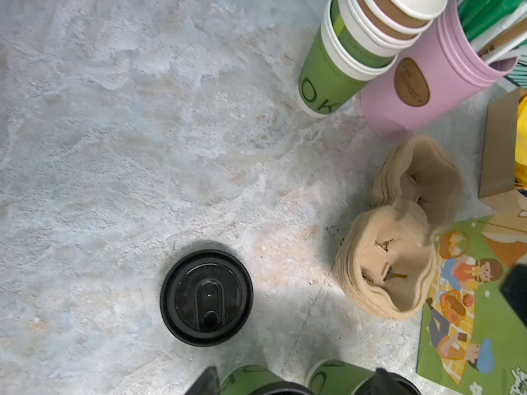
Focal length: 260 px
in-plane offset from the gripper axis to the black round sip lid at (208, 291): left by 82 millimetres, down by 77 millimetres
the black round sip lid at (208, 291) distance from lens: 255 millimetres
